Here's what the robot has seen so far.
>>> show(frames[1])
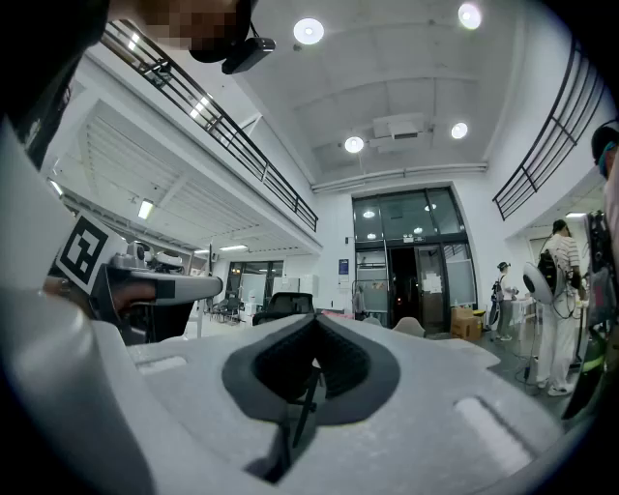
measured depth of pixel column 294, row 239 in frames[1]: 12 ft
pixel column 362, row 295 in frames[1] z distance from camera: 13 ft
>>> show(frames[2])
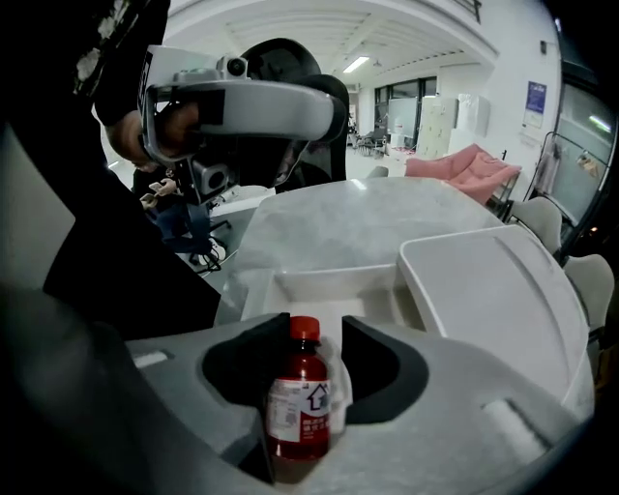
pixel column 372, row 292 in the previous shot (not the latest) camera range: 13 ft
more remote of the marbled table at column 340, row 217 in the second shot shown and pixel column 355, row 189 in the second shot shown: Pixel column 355, row 189 in the second shot shown
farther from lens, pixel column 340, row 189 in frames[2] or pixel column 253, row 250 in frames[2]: Pixel column 340, row 189 in frames[2]
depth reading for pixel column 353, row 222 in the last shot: 1 ft
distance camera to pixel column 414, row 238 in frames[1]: 13 ft
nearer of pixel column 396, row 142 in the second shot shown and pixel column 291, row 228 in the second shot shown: Pixel column 291, row 228 in the second shot shown
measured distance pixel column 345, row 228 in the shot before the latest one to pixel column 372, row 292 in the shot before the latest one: 7 ft
